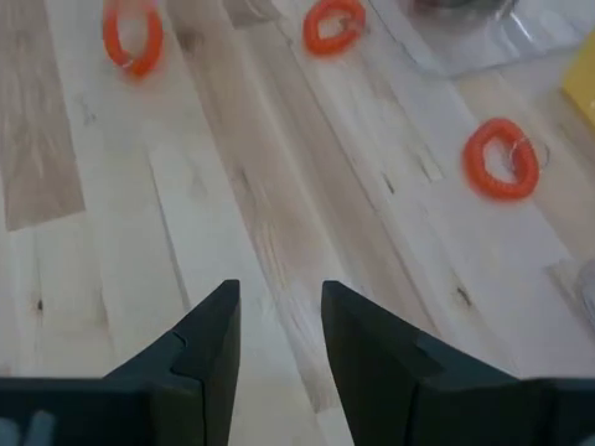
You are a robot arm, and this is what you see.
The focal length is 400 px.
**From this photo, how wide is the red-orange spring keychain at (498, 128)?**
5.0 centimetres

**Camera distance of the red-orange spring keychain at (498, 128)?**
26.2 centimetres

